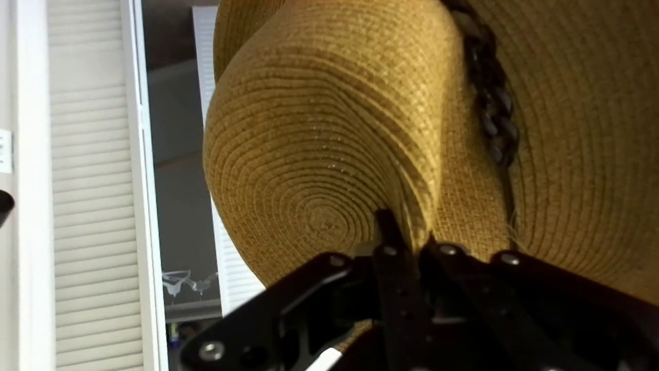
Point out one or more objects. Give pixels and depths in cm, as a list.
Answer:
- tan straw hat [319,154]: 16.1 cm

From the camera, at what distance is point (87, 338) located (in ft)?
3.328

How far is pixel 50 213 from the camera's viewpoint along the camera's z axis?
1071mm

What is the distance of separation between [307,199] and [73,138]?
1.262m

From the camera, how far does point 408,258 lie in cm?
12.4

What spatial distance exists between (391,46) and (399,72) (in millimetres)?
11

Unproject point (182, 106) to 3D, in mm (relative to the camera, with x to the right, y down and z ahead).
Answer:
(-873, -477, 2216)

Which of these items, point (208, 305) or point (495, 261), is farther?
point (208, 305)

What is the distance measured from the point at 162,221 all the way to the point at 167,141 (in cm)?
46.7

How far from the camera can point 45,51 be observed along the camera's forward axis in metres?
1.178

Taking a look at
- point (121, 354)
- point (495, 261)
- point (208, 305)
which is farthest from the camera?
point (208, 305)

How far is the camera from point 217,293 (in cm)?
213.7

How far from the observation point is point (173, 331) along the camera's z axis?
210.7cm

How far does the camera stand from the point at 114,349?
1.009 m

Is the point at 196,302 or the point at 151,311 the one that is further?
the point at 196,302

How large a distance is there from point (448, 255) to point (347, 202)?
57 mm

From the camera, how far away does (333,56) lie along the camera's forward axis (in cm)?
13.6

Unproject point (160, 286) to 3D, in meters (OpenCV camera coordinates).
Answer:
(-0.486, 0.281, 1.075)
